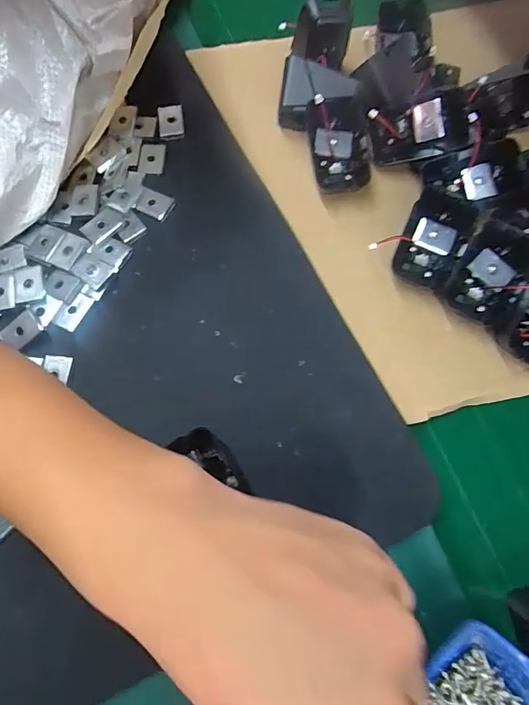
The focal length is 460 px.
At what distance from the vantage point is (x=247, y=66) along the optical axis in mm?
405

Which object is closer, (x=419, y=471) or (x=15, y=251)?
(x=419, y=471)

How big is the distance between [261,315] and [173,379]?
0.074m

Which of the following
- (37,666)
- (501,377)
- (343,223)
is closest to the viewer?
(37,666)

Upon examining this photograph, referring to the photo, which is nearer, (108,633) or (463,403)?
(108,633)

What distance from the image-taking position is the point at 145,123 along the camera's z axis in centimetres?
37.3

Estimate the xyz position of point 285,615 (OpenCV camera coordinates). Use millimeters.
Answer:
(6, 79, 136)

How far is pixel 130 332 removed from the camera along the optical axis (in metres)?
0.320

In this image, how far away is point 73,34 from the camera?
0.940 feet

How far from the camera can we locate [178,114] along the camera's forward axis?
37.5cm

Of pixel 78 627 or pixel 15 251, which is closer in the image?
pixel 78 627

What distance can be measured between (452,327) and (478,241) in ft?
0.202

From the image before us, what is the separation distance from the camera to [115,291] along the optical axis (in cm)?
33.1

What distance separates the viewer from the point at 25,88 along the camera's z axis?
297 millimetres

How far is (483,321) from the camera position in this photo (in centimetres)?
32.3

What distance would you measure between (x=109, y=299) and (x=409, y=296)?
218 millimetres

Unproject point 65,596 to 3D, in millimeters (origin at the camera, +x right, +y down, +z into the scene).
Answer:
(-120, 148, 275)

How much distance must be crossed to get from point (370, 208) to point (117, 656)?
1.144 feet

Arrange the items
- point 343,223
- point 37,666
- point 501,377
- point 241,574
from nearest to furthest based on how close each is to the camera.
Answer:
point 241,574
point 37,666
point 501,377
point 343,223

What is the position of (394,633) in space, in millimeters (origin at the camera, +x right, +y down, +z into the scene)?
(39, 83, 135)

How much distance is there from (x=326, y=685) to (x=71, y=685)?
207 mm

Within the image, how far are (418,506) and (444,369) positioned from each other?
0.312 feet

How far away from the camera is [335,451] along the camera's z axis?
291 mm
